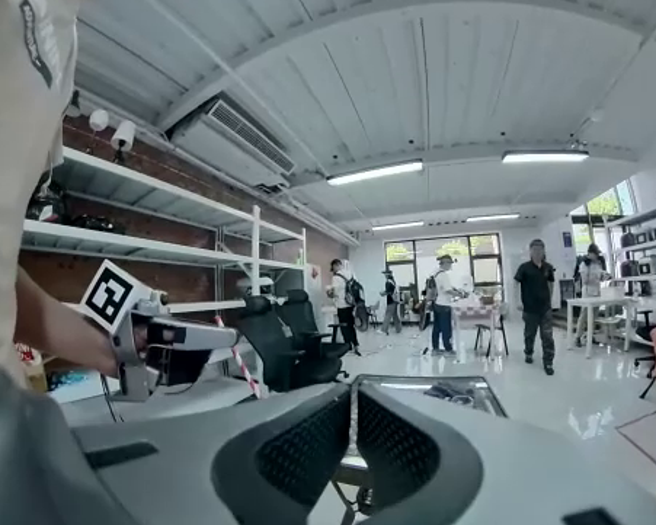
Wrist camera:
<question>Which object lies further away from the lens, the surface at (410, 176) or the surface at (229, 160)?</question>
<answer>The surface at (410, 176)</answer>
<question>Report the depth value at the surface at (450, 178).</question>
<answer>Around 10.7 feet</answer>
<question>I'm wondering how far the surface at (229, 160) is from the surface at (450, 178).</question>
<answer>Around 10.8 feet</answer>
<question>Please give distance of the surface at (556, 352) from the surface at (410, 176).</question>
<answer>Around 11.9 feet</answer>
